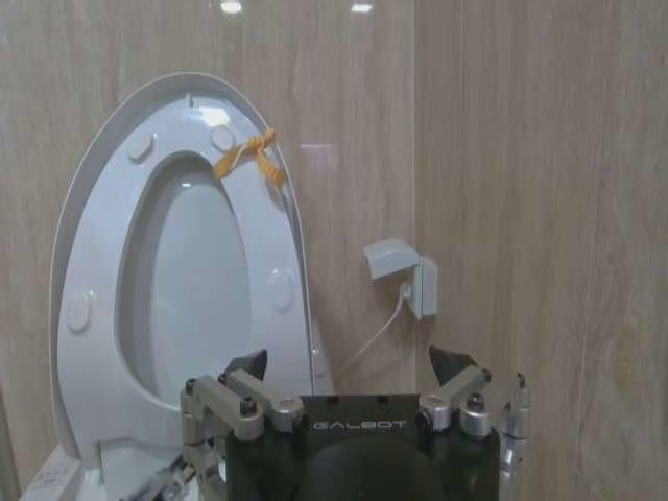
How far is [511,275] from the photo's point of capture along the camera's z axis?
46.5 centimetres

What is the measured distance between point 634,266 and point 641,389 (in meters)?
0.080

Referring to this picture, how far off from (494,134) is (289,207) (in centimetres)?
31.9

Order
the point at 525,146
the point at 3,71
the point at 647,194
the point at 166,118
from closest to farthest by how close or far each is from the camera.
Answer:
the point at 647,194 < the point at 525,146 < the point at 166,118 < the point at 3,71

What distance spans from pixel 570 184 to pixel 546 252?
0.221 ft

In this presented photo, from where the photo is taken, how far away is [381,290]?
87.5 centimetres

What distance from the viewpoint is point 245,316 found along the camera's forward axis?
22.37 inches

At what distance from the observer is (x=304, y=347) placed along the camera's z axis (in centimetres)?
50.0

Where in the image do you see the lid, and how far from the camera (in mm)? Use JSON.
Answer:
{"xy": [104, 168], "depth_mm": 538}

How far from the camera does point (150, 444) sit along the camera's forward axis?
0.529 metres

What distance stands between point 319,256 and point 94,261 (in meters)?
0.480

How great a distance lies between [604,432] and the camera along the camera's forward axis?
1.062 feet

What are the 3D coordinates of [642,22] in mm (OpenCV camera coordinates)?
(257, -146, 283)

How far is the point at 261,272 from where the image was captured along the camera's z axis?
0.510 m

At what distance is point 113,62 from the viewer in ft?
2.501

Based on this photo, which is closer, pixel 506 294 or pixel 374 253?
pixel 506 294

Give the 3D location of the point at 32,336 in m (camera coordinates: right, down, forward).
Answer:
(-0.709, 0.147, 0.773)

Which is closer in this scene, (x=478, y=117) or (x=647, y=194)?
(x=647, y=194)
